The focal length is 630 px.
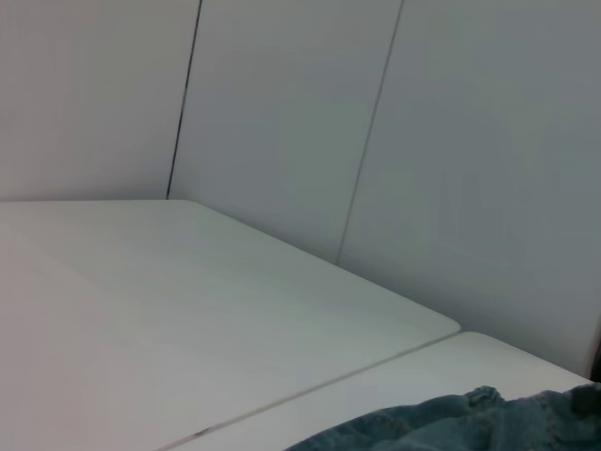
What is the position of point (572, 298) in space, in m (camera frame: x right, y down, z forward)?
(0.346, 0.092, 0.811)

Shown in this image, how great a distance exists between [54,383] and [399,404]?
0.30m

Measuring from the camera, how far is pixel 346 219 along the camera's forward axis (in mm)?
993

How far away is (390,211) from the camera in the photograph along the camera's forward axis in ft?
3.10

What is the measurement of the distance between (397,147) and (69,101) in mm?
503

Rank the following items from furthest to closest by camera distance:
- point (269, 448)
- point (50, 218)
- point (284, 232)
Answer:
point (284, 232)
point (50, 218)
point (269, 448)

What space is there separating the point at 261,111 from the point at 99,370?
63.6cm

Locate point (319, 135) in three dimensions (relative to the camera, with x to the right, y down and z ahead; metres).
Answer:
(0.031, -0.146, 1.010)

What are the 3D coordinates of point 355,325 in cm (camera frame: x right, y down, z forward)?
(6.6, 12.1, 75.5)

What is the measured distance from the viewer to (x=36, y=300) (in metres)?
0.63

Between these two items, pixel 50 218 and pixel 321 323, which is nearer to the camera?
pixel 321 323

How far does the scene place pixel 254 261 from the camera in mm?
913

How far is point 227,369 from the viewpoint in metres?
0.58

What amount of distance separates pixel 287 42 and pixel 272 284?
0.43m

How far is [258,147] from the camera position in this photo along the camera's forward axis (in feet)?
3.54

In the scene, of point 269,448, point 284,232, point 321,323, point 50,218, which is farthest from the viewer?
point 284,232

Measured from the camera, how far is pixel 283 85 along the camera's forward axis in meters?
1.04

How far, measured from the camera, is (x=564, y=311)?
817 millimetres

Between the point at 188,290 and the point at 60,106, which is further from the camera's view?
the point at 60,106

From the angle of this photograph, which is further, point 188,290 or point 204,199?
point 204,199

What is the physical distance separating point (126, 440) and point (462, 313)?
568 millimetres

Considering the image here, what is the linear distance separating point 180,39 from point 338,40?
0.953 feet

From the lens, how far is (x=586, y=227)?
2.615 feet
